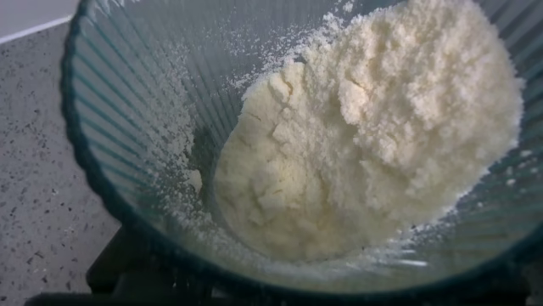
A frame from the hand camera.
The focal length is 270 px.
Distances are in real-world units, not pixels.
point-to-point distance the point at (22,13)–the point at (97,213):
168 mm
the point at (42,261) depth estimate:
149 mm
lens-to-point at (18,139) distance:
180 mm
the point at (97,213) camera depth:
158 mm
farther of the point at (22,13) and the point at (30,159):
The point at (22,13)
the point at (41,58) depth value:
205 mm
